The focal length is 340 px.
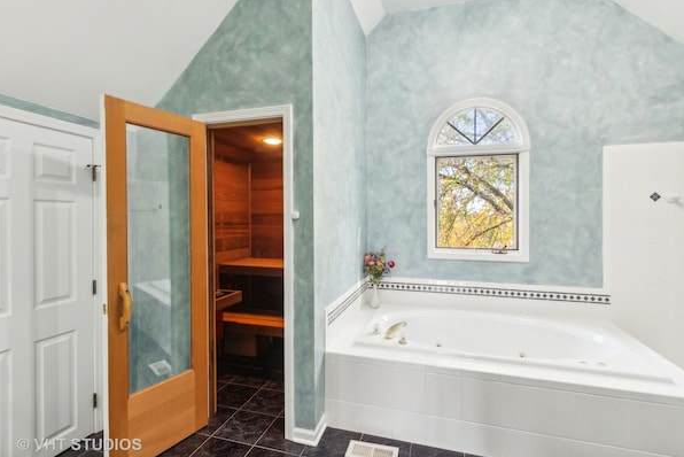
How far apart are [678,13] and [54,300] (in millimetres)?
4407

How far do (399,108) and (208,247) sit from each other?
81.7 inches

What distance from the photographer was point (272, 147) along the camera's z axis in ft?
12.1

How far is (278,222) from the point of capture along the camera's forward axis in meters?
3.91

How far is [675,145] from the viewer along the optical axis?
8.26 feet

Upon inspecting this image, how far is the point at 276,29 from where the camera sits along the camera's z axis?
2.05 metres

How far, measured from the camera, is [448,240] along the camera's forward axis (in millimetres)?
3130

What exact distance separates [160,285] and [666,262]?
3.62 metres

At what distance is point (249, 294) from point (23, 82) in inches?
93.8

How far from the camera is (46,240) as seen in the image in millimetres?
1865

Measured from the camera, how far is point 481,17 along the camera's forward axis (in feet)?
9.56

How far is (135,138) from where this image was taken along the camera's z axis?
1.84 metres

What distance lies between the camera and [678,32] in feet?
8.04

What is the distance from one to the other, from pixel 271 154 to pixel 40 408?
2.84 metres

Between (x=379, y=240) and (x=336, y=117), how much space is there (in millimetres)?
1299

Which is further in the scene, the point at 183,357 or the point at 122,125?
the point at 183,357

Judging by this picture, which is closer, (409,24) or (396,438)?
(396,438)

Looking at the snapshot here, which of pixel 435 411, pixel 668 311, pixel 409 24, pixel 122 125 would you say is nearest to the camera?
pixel 122 125

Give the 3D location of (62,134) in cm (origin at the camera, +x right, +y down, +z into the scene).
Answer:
(-157, -53, 191)

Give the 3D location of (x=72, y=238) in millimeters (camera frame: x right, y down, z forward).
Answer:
(-1568, 55, 1990)

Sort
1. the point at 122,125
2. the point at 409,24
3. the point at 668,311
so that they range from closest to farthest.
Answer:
the point at 122,125
the point at 668,311
the point at 409,24

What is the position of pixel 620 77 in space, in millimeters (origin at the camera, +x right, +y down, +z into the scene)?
(2202, -1195, 2635)
